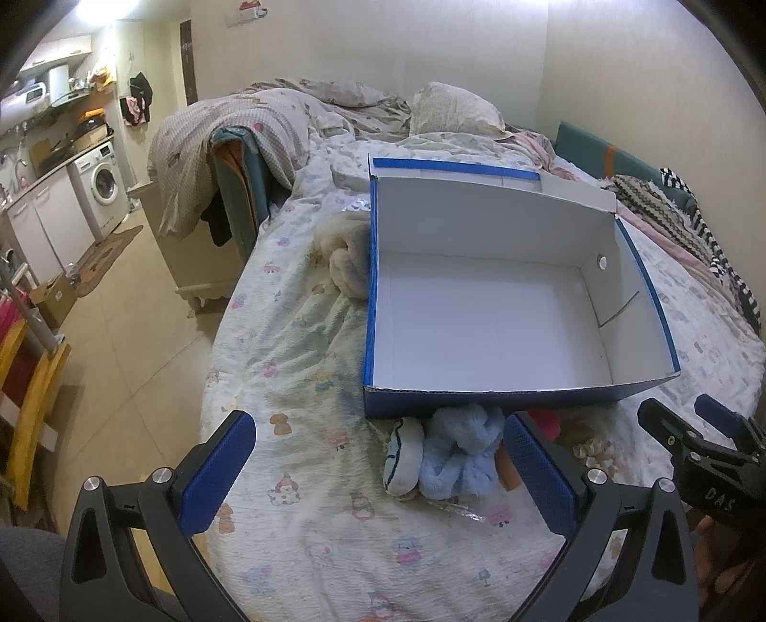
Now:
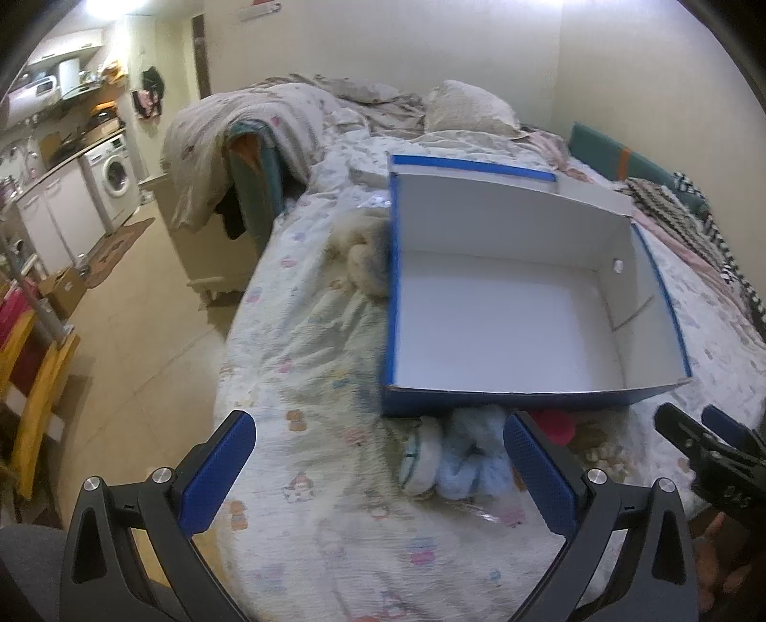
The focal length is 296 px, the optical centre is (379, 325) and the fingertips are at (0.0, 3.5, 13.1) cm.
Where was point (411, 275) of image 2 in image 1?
[393, 276]
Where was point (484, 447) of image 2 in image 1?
[465, 446]
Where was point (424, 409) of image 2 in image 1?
[407, 410]
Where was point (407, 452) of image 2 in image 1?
[390, 453]
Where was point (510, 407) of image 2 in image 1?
[490, 406]
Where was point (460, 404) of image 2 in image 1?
[441, 404]
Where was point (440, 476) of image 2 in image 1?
[423, 476]
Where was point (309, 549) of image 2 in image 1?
[295, 550]
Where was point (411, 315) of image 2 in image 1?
[391, 315]
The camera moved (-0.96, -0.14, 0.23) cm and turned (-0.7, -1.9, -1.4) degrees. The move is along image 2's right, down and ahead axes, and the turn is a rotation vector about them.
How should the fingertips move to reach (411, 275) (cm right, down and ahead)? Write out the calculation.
Match in image 1: (393, 276)
Lens distortion: small
Without the rotation = (393, 276) rotated by (0.7, 1.9, 1.4) degrees = (404, 273)
Shift in x = 404 − 411 = -7 px, too small to triangulate
Estimated depth ≈ 37.1 cm
Right of the camera ≈ 4.1 cm
Down from the camera ≈ -6.4 cm
From the fingertips = (right, down, depth) − fingertips = (4.1, -6.4, 37.1) − (0.0, 3.5, 13.1) = (4.1, -9.9, 24.0) cm
If I closed now, would that point be between the fingertips? no
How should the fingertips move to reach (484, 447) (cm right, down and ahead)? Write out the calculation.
Match in image 1: (465, 446)
Lens distortion: too large to triangulate
Estimated depth ≈ 19.9 cm
Right of the camera ≈ 7.9 cm
Down from the camera ≈ 9.2 cm
From the fingertips = (right, down, depth) − fingertips = (7.9, 9.2, 19.9) − (0.0, 3.5, 13.1) = (7.9, 5.7, 6.8) cm
If I closed now, would that point be between the fingertips? no
